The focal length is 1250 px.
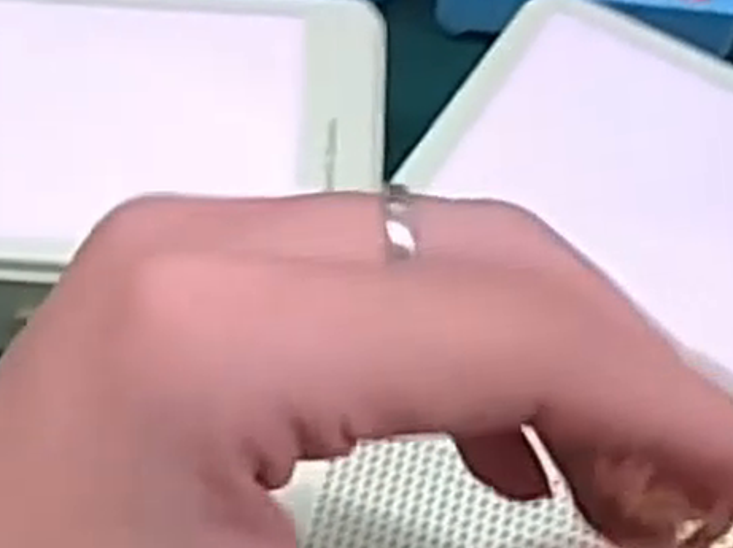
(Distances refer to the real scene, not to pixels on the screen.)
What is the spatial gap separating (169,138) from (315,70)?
4.8cm

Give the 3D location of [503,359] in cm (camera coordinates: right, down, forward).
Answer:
(1.5, 0.9, 13.7)

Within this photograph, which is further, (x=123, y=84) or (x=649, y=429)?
(x=123, y=84)

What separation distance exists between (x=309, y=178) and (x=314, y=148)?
0.011 m

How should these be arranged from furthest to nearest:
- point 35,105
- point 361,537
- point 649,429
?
point 35,105
point 361,537
point 649,429

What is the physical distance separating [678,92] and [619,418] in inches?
9.51

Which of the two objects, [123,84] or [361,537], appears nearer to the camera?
[361,537]

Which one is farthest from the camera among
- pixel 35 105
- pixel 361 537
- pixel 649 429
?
pixel 35 105

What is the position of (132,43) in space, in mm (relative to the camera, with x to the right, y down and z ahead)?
(-71, -70, 374)

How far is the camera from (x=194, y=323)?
0.131 metres

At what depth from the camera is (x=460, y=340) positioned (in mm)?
137

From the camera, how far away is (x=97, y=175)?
1.130 ft

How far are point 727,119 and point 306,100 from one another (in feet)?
0.393

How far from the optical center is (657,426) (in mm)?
145

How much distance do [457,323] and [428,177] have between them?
0.216 m

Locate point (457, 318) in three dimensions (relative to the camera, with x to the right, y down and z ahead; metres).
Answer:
(0.010, 0.005, 0.139)

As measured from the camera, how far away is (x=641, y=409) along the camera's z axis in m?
0.144

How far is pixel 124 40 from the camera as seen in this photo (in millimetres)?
374

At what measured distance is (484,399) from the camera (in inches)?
5.34

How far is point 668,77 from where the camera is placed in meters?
0.368

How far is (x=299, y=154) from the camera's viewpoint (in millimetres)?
349

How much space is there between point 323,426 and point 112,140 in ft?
0.780
